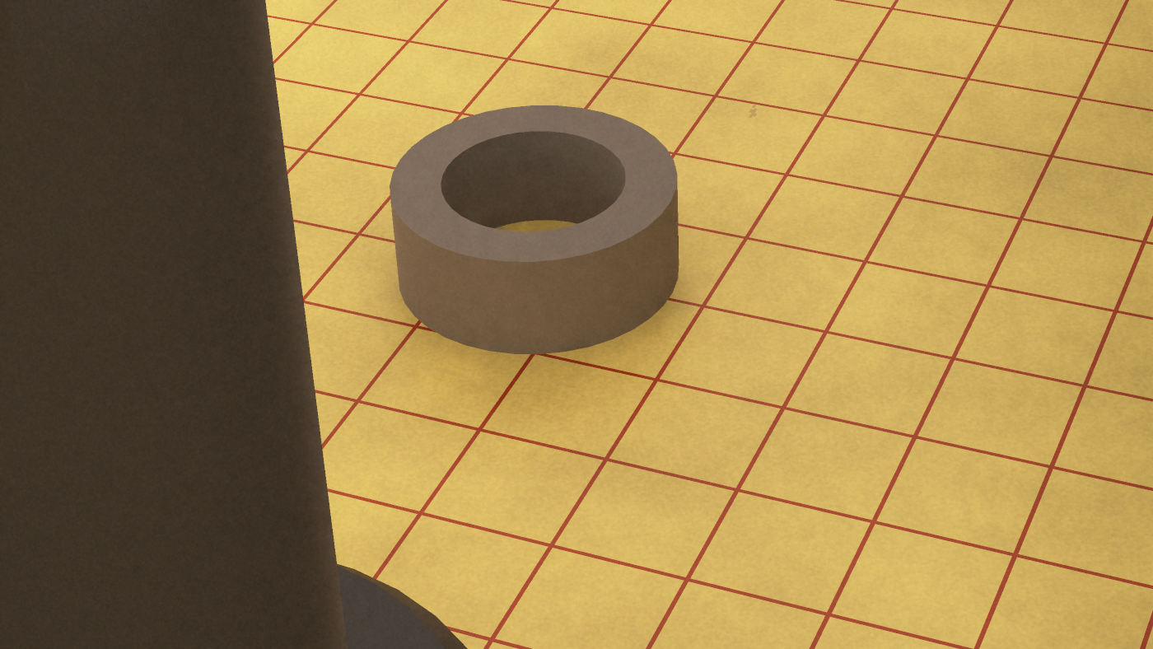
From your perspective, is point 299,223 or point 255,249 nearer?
point 255,249

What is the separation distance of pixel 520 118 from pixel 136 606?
20.7cm

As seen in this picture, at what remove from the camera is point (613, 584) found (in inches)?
14.78

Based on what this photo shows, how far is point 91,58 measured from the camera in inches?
8.69

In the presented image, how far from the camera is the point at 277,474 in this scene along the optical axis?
262 millimetres

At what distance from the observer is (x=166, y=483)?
0.250 metres

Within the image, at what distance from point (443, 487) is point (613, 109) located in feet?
0.383

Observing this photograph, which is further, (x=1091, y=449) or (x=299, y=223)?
(x=299, y=223)

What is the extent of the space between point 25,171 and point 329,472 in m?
0.180

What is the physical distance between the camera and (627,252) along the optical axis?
417 millimetres

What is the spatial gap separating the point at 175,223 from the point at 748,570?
6.40 inches

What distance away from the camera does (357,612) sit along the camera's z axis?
1.053ft

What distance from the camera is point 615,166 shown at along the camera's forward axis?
43.9 centimetres

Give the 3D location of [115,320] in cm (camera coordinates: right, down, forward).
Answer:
(-4.4, 0.0, 23.6)

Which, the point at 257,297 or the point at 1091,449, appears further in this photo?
the point at 1091,449

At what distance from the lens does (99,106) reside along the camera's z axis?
224 mm

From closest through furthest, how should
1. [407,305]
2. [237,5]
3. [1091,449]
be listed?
[237,5], [1091,449], [407,305]

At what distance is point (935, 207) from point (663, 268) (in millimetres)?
58

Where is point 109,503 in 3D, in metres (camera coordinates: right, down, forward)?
(-0.046, 0.018, 0.247)

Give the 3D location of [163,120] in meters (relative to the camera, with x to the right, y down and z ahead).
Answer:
(-0.038, -0.019, 0.228)

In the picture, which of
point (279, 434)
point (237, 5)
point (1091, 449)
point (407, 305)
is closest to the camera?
point (237, 5)

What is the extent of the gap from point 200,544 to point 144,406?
0.064 ft

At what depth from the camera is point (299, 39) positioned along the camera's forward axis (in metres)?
0.513
